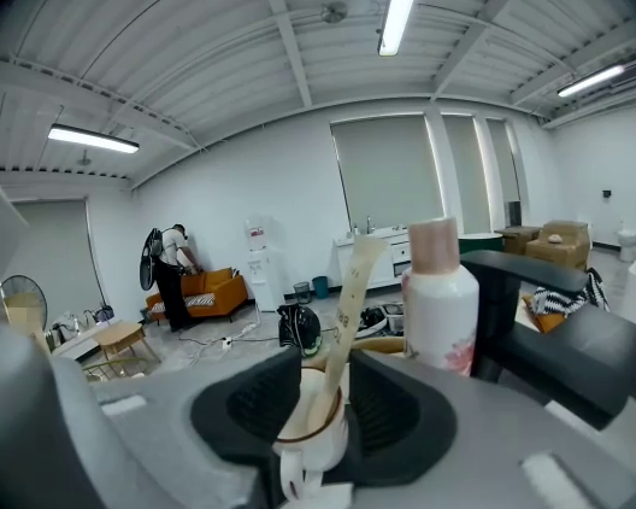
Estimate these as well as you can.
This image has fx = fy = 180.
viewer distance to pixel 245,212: 107.4 in.
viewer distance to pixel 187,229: 113.0 in.
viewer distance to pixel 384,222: 102.9 in.
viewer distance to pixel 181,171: 107.4 in.
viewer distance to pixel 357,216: 103.6 in.
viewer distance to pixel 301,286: 101.4 in.
